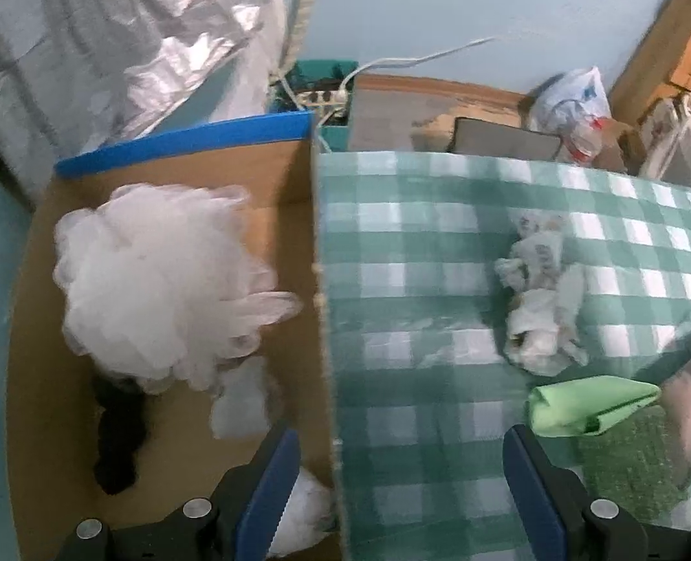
1. how far is point 616,136 from point 161,545 in real life
(Unit: inches)
57.3
2. how far apart point 400,121 and point 655,359
(Unit: inches)
47.0
3. depth of point 672,348
(Unit: inches)
11.2
